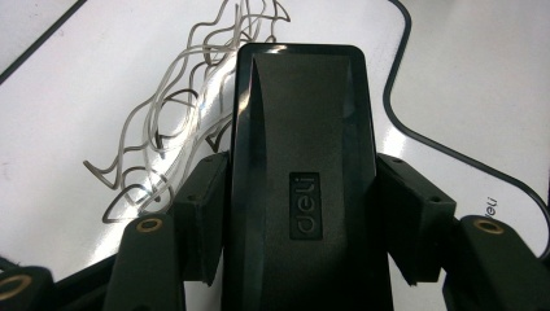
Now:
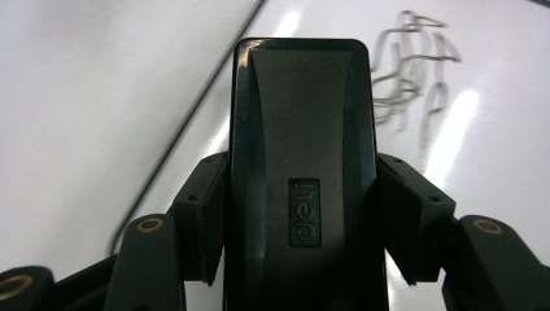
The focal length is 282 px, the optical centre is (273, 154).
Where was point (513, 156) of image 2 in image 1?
hidden
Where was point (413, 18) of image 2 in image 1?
out of view
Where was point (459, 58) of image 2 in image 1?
[292, 20]
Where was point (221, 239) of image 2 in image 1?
on the gripper
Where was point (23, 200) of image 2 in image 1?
out of view
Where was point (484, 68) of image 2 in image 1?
[311, 28]
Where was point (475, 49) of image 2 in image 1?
[305, 14]
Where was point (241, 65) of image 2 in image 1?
moved
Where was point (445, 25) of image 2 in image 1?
out of view
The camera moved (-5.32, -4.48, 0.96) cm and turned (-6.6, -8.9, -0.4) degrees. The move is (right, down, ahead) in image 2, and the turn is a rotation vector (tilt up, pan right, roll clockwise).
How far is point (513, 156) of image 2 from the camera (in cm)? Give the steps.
In image 1: hidden, so can't triangulate
Depth by eye ≈ 11.8 cm
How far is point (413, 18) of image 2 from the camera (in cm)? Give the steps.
In image 1: out of view, so can't triangulate
Depth by eye ≈ 13.5 cm
